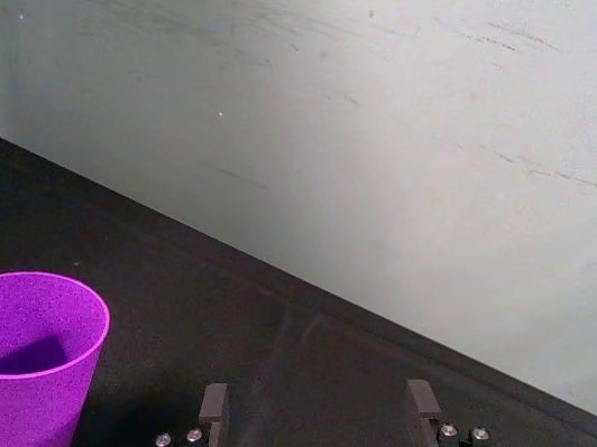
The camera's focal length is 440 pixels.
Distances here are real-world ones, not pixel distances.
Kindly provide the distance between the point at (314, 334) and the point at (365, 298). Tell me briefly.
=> It's about 39.8cm.
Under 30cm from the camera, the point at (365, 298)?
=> no
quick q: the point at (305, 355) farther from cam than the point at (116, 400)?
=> yes
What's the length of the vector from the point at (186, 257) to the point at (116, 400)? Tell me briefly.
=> 14.9cm or so.
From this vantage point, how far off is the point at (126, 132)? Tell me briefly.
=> 77.7cm from the camera.
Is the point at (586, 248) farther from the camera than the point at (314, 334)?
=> yes
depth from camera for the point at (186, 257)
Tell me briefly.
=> About 39.5cm from the camera.
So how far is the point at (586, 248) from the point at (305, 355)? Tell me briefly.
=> About 48.6cm apart.
